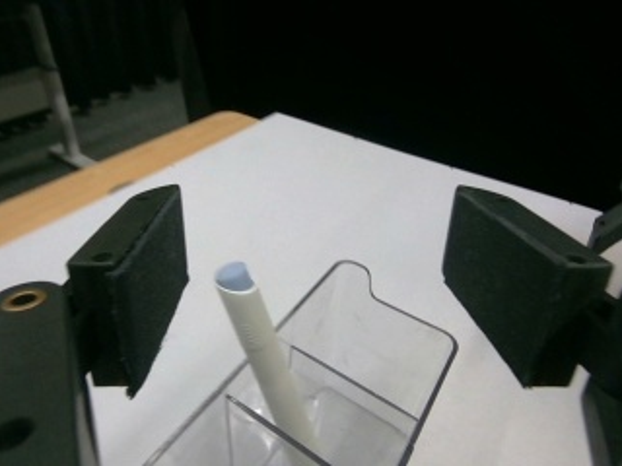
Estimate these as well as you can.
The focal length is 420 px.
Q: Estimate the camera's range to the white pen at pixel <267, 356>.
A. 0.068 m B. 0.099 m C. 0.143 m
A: C
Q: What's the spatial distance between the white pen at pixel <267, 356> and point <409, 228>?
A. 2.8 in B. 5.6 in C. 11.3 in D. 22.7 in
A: C
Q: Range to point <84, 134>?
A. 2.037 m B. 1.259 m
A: A
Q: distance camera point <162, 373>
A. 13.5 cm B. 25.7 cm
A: B
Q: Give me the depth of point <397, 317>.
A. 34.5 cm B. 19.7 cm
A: B
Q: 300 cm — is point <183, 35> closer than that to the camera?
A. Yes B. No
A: A
